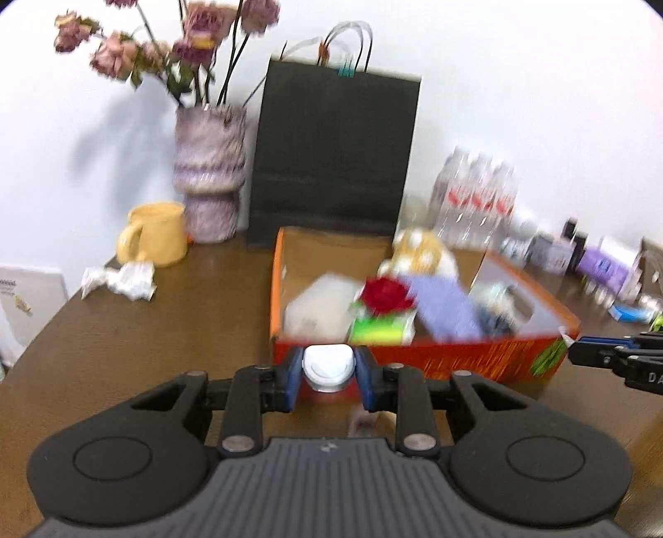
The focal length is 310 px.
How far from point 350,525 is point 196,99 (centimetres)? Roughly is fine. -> 53
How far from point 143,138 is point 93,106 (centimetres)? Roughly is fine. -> 18
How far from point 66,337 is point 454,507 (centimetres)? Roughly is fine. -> 39
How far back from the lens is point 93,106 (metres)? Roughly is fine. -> 0.46
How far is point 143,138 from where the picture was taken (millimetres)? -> 520
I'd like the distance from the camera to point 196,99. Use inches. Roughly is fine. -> 16
